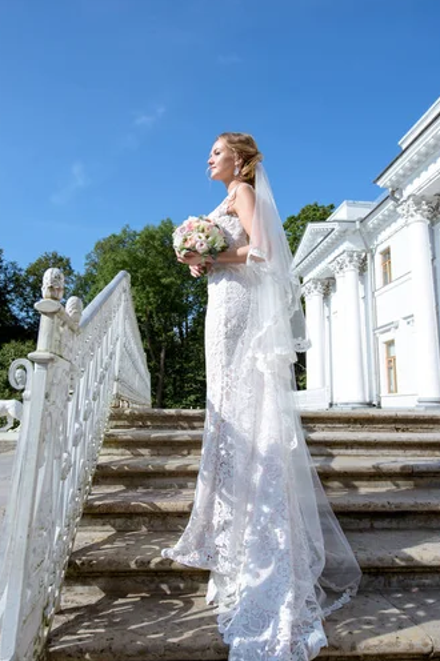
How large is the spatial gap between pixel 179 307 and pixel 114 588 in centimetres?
2973

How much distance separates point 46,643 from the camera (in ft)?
5.42

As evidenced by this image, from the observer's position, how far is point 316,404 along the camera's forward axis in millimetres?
16507

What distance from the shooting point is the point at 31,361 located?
1.65 m

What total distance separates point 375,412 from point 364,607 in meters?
3.07

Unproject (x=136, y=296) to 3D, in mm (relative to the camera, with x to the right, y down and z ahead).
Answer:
(-5724, -2329, 30349)

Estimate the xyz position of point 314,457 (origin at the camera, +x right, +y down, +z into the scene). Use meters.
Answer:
(0.77, 1.04, 3.68)

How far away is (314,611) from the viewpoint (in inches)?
72.8

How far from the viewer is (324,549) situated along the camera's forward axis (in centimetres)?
221

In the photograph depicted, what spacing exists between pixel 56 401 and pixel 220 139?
1.75 metres

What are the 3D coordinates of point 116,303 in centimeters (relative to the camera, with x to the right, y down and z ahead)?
(-97, -26, 415)

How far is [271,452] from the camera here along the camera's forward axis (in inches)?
81.8

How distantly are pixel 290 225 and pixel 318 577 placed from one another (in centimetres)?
2842

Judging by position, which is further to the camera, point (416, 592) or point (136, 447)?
point (136, 447)

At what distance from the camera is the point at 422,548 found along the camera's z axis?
94.2 inches

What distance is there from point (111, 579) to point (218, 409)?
3.10 ft

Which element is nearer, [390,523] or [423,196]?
[390,523]

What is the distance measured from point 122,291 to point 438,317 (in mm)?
11564

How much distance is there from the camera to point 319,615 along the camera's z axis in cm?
183

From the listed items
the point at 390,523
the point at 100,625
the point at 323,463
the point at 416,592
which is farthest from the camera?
the point at 323,463

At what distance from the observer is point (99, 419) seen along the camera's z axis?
3.18m

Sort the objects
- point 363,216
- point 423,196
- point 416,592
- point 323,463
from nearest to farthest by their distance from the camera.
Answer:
point 416,592
point 323,463
point 423,196
point 363,216
